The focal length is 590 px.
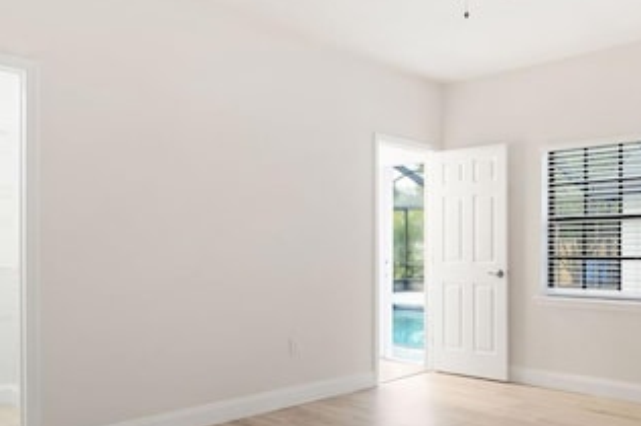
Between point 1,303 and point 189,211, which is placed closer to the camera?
point 189,211

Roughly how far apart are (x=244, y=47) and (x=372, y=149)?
1.40 meters

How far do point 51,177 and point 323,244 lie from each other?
6.58 ft

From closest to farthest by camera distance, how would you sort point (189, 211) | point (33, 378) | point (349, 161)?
point (33, 378)
point (189, 211)
point (349, 161)

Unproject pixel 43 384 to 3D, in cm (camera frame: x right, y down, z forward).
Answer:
(-150, 96, 343)

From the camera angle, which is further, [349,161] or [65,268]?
[349,161]

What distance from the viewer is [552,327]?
4.77 metres

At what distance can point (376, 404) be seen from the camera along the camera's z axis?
173 inches

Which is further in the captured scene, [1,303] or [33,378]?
[1,303]

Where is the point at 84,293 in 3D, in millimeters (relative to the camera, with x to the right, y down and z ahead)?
(-1341, 478, 3612)

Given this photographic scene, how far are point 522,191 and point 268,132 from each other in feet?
7.58

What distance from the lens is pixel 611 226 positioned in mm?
4602

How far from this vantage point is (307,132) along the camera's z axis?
473 cm

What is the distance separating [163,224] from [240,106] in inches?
40.4

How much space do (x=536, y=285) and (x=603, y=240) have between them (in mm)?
686

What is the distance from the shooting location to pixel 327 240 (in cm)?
481

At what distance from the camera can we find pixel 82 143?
144 inches

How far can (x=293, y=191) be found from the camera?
4608mm

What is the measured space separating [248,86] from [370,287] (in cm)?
191

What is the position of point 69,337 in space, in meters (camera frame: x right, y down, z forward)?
(-1.40, 0.72, 3.54)

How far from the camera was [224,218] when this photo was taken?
13.9 feet

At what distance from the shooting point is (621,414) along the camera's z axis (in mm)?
3881

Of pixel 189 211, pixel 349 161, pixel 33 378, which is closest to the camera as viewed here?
pixel 33 378
